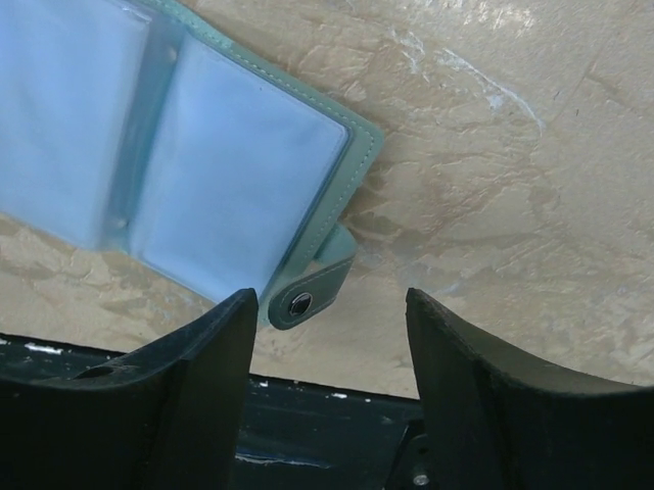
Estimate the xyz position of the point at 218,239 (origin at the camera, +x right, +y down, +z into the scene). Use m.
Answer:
(-0.046, -0.005, 0.158)

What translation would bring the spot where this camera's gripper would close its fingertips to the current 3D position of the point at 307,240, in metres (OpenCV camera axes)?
(-0.009, -0.022, 0.004)

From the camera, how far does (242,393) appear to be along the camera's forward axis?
0.12 m

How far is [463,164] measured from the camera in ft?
0.52

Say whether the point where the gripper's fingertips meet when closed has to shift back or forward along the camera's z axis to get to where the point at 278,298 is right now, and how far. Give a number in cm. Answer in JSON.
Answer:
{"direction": "back", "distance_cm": 1.8}

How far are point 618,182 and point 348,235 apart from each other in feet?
0.37

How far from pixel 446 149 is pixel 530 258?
0.222ft

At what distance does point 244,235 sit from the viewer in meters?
0.15

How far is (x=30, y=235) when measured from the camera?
176 mm

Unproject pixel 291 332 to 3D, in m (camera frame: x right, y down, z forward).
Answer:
(-0.022, 0.041, 0.204)

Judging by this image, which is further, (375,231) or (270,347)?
(270,347)

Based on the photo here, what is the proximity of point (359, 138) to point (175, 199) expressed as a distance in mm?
73

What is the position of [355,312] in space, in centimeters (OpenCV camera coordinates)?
(1.0, 3.0, 19.7)

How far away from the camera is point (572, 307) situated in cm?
19.6

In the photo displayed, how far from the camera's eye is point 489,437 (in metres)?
0.07

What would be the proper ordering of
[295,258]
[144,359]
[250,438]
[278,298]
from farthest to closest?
1. [250,438]
2. [295,258]
3. [278,298]
4. [144,359]

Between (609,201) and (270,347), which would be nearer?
(609,201)

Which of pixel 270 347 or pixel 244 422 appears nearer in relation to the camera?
pixel 270 347

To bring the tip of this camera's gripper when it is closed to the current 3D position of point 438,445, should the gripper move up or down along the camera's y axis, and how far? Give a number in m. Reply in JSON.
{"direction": "down", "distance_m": 0.032}

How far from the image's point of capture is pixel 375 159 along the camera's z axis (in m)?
0.16

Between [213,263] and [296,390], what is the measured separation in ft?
0.32

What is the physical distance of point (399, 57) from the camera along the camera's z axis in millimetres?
139

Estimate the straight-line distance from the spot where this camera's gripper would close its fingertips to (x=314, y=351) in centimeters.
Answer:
7.1

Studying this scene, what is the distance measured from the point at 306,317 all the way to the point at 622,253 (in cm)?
14.6

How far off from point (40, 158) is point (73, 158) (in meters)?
0.01

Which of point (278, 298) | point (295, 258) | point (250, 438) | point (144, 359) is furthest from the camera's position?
point (250, 438)

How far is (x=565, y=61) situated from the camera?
0.14 metres
